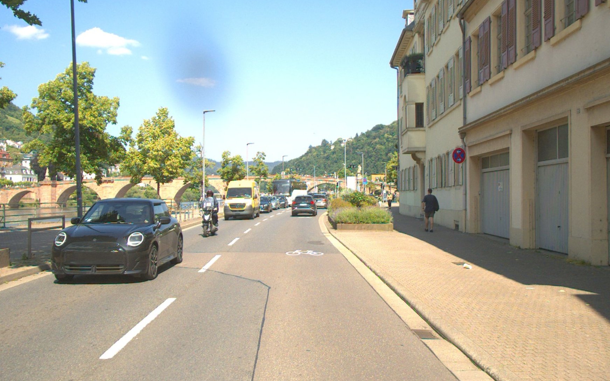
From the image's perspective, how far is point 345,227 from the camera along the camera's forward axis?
24.3 m

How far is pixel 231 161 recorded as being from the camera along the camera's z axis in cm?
6807

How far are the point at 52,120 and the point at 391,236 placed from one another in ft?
65.5

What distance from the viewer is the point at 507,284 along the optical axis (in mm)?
9674

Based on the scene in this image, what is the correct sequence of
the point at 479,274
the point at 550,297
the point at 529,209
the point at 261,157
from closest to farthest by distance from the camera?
the point at 550,297 → the point at 479,274 → the point at 529,209 → the point at 261,157

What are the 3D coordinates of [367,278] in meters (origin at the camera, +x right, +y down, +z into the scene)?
(1.18, 1.58, 10.68)

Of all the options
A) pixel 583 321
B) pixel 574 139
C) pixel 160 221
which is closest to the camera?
pixel 583 321

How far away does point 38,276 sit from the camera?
10580 millimetres

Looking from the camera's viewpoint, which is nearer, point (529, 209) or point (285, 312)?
point (285, 312)

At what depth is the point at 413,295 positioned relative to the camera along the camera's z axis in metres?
8.56

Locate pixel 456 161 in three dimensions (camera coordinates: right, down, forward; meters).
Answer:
(5.84, -1.08, 21.81)

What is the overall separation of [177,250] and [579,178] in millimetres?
8943

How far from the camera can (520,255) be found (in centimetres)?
1415

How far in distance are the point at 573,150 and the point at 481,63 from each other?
772 centimetres

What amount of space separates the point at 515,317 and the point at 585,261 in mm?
5940

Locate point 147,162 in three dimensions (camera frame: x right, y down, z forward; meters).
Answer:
(-12.35, -2.11, 44.21)

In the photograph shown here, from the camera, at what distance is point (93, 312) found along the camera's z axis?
7186 mm

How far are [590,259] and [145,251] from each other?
8994 mm

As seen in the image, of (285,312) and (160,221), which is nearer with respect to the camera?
(285,312)

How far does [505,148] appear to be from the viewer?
56.4 feet

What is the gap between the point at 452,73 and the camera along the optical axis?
24.0 m

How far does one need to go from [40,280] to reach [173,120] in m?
34.4

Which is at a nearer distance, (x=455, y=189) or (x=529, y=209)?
(x=529, y=209)
